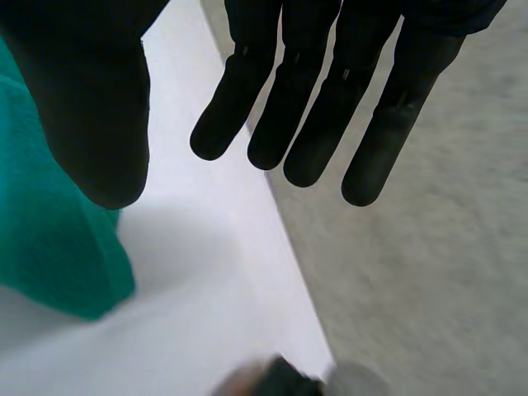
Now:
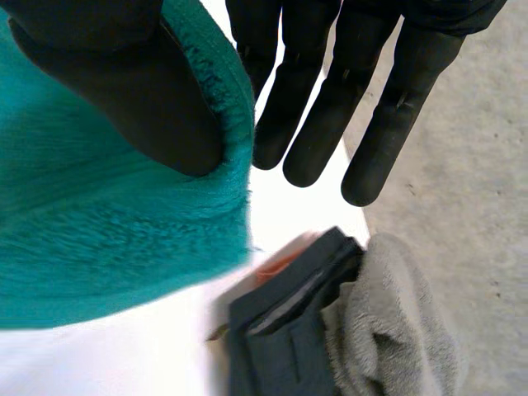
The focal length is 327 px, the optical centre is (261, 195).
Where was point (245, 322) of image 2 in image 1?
out of view
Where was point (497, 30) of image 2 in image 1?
[428, 113]
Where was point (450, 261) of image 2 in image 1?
[426, 371]
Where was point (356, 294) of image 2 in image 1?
out of view
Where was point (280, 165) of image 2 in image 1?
[204, 270]
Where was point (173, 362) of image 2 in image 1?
out of view
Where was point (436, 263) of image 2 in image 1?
[410, 375]
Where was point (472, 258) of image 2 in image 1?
[452, 366]
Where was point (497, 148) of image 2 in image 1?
[453, 232]
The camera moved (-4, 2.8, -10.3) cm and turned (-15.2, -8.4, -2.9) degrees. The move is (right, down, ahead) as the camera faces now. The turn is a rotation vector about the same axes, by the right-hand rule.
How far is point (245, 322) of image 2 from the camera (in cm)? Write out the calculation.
In image 1: out of view, so can't triangulate
Estimated depth ≈ 29.7 cm
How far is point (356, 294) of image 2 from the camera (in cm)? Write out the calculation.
In image 1: out of view, so can't triangulate
Estimated depth ≈ 28.3 cm
